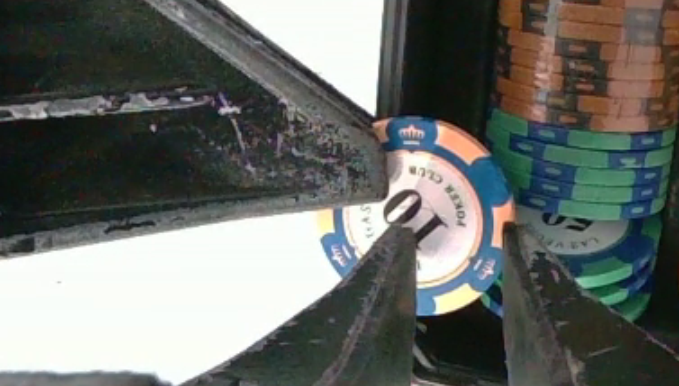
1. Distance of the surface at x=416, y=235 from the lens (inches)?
5.7 in
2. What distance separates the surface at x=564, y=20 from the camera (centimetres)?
13.8 cm
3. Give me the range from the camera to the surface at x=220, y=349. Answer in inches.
9.7 in
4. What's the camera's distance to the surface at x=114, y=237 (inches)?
5.7 in
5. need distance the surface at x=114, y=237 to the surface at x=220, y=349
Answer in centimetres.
11.0 cm
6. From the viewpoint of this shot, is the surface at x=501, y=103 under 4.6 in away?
no
